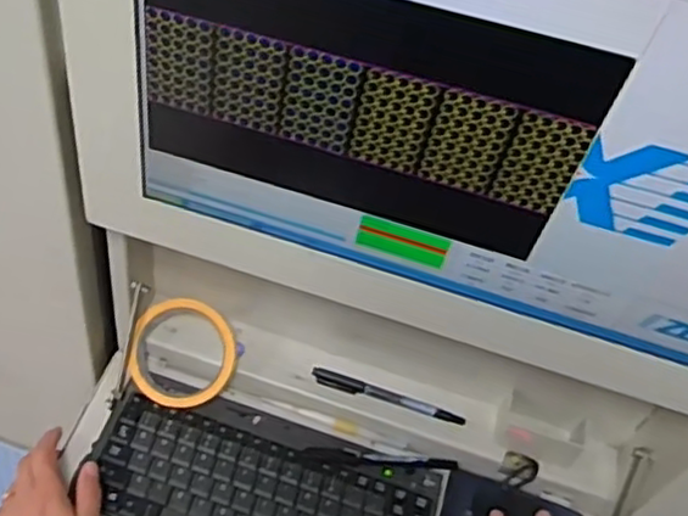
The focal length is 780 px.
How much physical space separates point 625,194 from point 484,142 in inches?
3.02

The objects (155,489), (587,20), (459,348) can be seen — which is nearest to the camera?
(587,20)

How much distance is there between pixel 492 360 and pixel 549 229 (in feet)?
0.897

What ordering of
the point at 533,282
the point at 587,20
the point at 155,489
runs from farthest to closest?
1. the point at 155,489
2. the point at 533,282
3. the point at 587,20

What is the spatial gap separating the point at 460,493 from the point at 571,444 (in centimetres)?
10.3

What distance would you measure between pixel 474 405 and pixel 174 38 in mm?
436

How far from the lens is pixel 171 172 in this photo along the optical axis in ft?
1.634

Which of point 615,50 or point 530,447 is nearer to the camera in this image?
point 615,50

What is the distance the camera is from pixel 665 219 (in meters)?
0.431

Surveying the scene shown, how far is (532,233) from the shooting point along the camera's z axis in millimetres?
462

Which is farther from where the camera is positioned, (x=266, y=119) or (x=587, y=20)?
(x=266, y=119)

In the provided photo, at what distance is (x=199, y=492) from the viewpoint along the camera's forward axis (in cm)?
65.6

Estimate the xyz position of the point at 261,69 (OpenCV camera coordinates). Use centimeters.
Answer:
(-4.5, -10.2, 42.1)

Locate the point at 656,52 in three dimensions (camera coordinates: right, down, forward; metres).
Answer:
(0.136, -0.090, 0.363)

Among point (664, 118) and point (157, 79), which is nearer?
point (664, 118)

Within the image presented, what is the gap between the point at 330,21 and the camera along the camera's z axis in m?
0.713

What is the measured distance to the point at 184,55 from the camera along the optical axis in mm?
424

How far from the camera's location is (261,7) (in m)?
0.699

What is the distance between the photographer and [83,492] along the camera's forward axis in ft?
1.990

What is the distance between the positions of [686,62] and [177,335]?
48.8cm

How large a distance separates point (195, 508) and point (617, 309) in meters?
0.372

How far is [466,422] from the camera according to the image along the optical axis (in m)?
0.709

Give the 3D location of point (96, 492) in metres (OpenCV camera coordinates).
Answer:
(-0.199, 0.189, 0.612)
